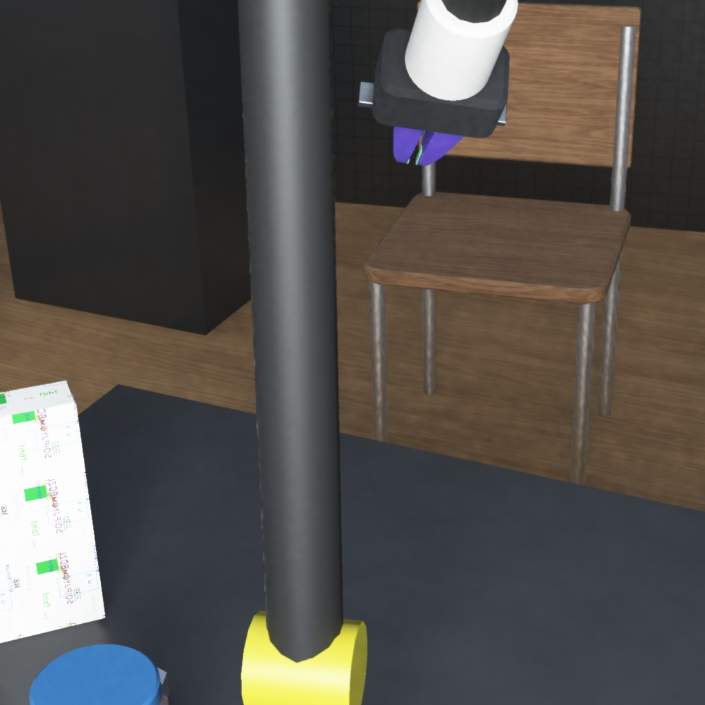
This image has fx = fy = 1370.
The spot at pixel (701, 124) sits 364.2cm from the camera.
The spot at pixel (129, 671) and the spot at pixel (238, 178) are 253.8cm apart.
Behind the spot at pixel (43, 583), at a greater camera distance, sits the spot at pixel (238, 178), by 226.0cm.
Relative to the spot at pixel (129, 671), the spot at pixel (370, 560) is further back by 29.0cm.
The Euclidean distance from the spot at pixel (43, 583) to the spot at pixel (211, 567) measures 14.7cm.
